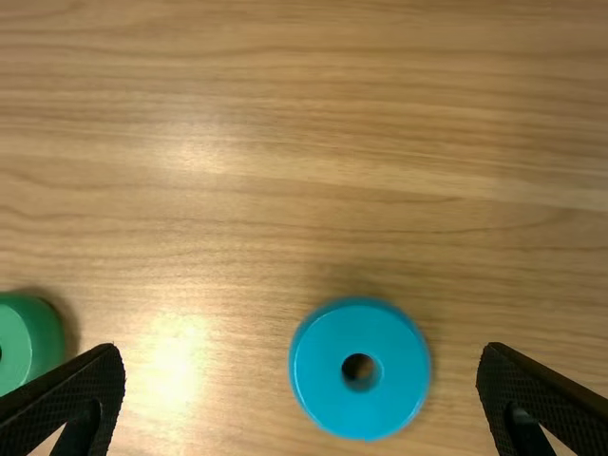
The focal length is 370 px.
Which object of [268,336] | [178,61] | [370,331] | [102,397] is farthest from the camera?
[178,61]

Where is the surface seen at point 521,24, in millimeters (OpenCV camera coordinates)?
(114, -105, 186)

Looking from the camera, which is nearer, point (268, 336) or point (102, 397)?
point (102, 397)

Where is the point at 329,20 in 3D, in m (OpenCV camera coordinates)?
(0.017, -0.113, 0.197)

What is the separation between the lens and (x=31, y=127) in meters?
0.209

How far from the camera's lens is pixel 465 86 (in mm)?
186

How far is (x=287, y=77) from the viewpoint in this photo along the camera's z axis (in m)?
0.196

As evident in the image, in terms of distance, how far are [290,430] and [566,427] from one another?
0.139 metres

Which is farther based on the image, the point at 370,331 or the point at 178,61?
the point at 178,61

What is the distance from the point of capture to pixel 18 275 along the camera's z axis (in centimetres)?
20.0

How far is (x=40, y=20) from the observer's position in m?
0.216

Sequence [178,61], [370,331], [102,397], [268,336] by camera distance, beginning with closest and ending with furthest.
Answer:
[102,397] < [370,331] < [268,336] < [178,61]

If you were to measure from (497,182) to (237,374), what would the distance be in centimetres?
15.9

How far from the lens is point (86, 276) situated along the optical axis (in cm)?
19.6

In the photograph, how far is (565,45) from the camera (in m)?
0.183

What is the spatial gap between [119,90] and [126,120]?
0.018m

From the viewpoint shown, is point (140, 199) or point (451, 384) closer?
point (451, 384)

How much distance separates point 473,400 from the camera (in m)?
0.170

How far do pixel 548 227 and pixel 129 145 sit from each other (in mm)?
219

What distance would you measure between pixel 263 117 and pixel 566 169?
0.153 m

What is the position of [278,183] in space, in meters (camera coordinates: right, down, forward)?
(-0.010, -0.024, 0.190)

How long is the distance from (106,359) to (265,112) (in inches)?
5.70

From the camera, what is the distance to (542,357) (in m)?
0.169
